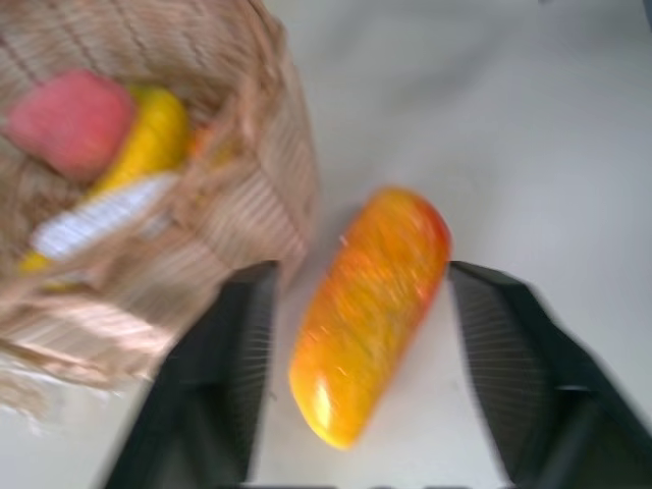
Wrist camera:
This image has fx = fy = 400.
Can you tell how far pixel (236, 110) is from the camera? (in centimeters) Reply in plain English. About 13.2cm.
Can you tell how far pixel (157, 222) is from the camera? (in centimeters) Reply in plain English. About 12.0cm.
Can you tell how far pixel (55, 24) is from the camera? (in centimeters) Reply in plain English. About 22.2cm.
